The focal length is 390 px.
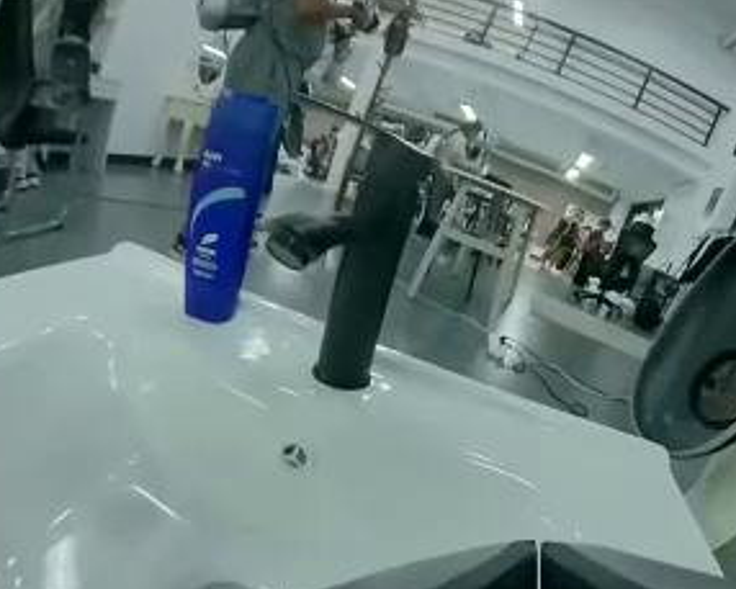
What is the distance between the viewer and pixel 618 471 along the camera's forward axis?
24.6cm

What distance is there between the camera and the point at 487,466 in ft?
0.81

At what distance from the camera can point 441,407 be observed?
299mm

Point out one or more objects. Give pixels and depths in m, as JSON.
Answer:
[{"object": "black tap", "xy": [353, 276], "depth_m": 0.272}, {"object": "blue bottle", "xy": [227, 225], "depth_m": 0.318}]

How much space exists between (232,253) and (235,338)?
0.218ft

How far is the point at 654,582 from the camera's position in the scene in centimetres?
5.2

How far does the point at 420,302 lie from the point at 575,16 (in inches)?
208.76

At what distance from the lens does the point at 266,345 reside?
1.094ft

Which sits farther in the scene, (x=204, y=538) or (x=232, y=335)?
(x=232, y=335)

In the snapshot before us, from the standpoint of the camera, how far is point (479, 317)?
220.1 centimetres

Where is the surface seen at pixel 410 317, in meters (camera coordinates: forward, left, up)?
(1.963, -0.204, -0.113)

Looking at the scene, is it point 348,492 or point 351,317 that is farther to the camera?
point 351,317

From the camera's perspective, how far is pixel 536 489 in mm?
228

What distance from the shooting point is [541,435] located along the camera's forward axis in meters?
0.28

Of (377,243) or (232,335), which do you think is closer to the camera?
(377,243)

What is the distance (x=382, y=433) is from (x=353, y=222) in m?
0.14

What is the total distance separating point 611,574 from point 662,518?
0.23 m

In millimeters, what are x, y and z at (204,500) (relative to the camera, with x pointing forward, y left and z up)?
(199, 92, -102)
